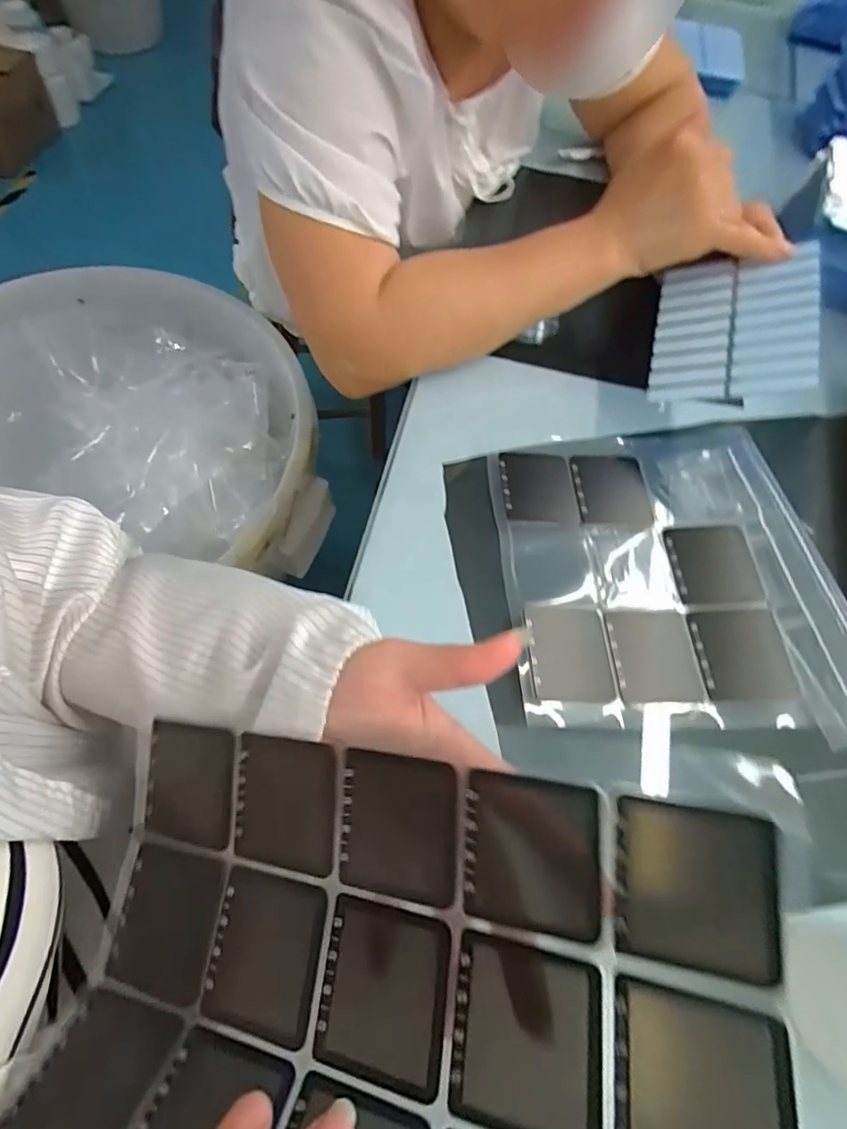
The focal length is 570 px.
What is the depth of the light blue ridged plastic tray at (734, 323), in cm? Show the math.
Endpoints: (655, 323), (820, 323)
Actual size ≈ 11.4 cm
Size in the image = 820 − 655 = 165 px
Depth = focal length × actual size / size in the image = 570 × 11.4 / 165 = 39.4 cm
